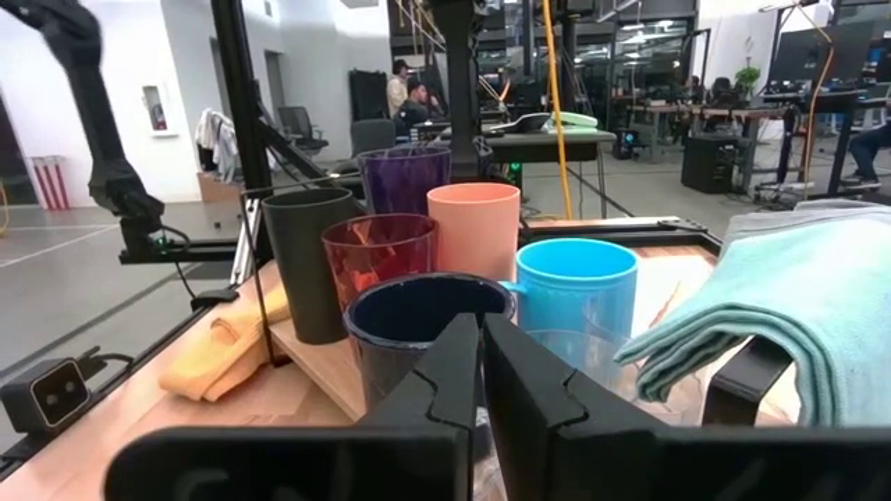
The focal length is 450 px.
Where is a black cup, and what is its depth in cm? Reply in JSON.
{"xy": [301, 213], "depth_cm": 36.8}
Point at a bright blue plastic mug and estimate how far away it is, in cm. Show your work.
Position in the image: (574, 287)
Edge pixels: (519, 279), (633, 294)
Apparent size = √((633 − 519)² + (294 − 279)²) = 115 px
True size ≈ 7.8 cm
Depth = focal length × true size / apparent size = 450 × 7.8 / 115 = 30.5 cm
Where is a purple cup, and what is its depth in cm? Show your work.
Position in the image: (409, 169)
Edge pixels: (364, 180), (447, 180)
Apparent size = 447 − 364 = 83 px
True size ≈ 7.7 cm
Depth = focal length × true size / apparent size = 450 × 7.7 / 83 = 41.7 cm
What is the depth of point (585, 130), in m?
1.143
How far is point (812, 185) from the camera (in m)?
4.385
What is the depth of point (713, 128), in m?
5.206
